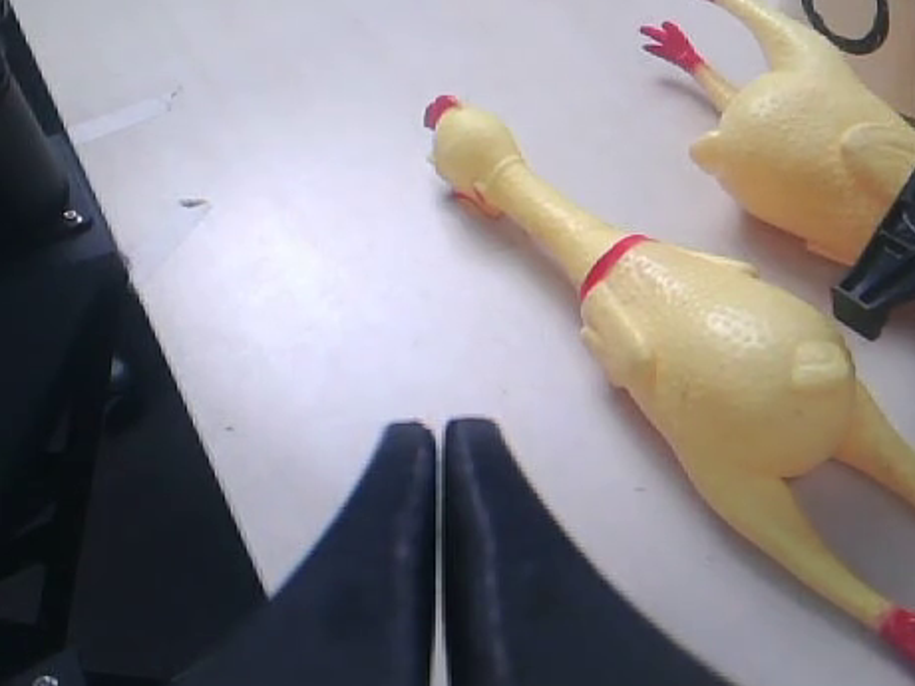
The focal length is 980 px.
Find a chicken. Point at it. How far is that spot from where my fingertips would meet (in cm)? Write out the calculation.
Where the fingertips would meet: pixel (433, 490), depth ≈ 12.0 cm
Chicken: pixel (744, 374), depth ≈ 39.3 cm
Forward = object depth - fingertip depth = 39.3 - 12.0 = 27.3 cm
Right of the fingertips ≈ 12.3 cm
Down from the fingertips ≈ 2.6 cm
Straight-line distance = √(forward² + right² + down²) = √(27.3² + 12.3² + 2.6²) = 30.1 cm
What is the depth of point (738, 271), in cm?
44.0
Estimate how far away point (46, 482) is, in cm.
54.7
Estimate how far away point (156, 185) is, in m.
0.592
